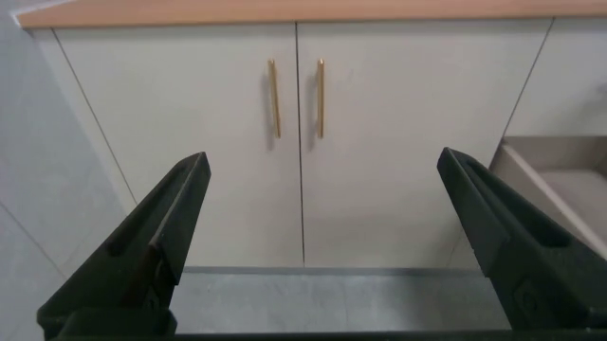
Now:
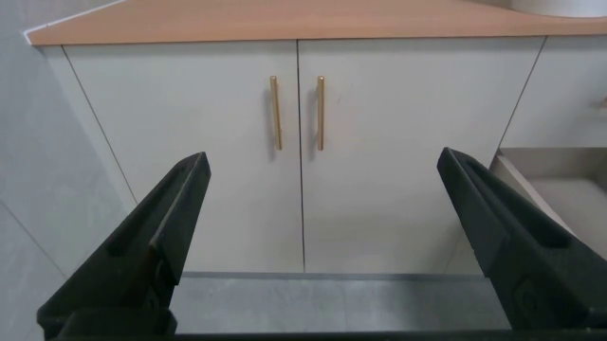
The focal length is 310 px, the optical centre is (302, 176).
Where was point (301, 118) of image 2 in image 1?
[300, 106]
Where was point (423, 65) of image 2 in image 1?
[426, 49]
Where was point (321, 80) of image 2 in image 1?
[320, 64]
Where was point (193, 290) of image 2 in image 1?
[191, 285]
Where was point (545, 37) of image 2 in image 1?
[553, 18]
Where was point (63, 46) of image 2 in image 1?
[53, 30]
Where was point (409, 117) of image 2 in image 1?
[411, 104]
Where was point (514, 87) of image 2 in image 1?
[520, 72]
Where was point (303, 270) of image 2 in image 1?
[302, 265]
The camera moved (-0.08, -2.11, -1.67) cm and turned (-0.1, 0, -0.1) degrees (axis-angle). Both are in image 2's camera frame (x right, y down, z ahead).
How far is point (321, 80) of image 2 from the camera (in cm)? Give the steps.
Same point in image 1: (320, 64)
Lens distortion: small
Corrected for the turn = (320, 64) rotated by (0.1, 0, 0.1) degrees = (320, 63)
Parallax in y = 63 - 80 = -17 px
Pixels from centre = 63 - 176 = -113 px
Depth = (focal length * move down - pixels from centre * move ahead) / parallax = (310 * (-2.11) - (-113) * (-1.67)) / (-17) = (-654.1 - 188.71) / (-17) = -842.81 / (-17) = 49.6 cm
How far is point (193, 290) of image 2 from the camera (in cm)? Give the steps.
Same point in image 1: (191, 285)
Lens distortion: small
Corrected for the turn = (191, 285) rotated by (0.1, 0, 0.1) degrees = (191, 284)
Parallax in y = 284 - 290 = -6 px, too small to triangulate
Depth by eye ~ 96.7 cm
